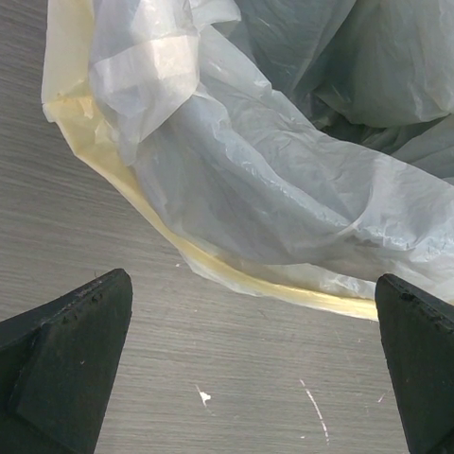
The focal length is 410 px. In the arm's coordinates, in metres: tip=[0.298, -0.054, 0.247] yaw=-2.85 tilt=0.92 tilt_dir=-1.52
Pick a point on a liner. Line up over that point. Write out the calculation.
Liner: pixel (350, 161)
Spot straight below the gripper: (228, 269)
Gap right in the picture ≈ 0.035 m
Gap up in the picture ≈ 0.043 m
Picture right, in the arm's axes = (cos(yaw), sin(yaw)) = (cos(-2.85), sin(-2.85)) = (-0.958, -0.287)
Picture up, in the arm's axes = (-sin(yaw), cos(yaw)) = (0.287, -0.958)
Move = gap right × picture right + gap up × picture up = 0.035 × (-0.958, -0.287) + 0.043 × (0.287, -0.958) = (-0.021, -0.051) m
Target = tip + move = (0.298, -0.054) + (-0.021, -0.051) = (0.277, -0.105) m
Distance to move = √((-0.021)² + (-0.051)²) = 0.055 m
Lined up before the move (within 0.02 m)? 0.055 ≥ 0.02, so no
